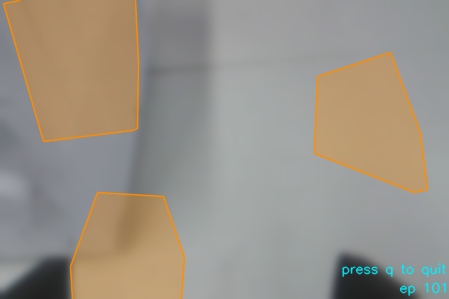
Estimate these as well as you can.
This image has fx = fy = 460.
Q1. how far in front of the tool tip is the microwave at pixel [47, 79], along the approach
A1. Around 6.1in

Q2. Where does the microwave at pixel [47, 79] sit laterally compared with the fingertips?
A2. 3.2in to the left

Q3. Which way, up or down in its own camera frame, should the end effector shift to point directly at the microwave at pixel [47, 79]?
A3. Up

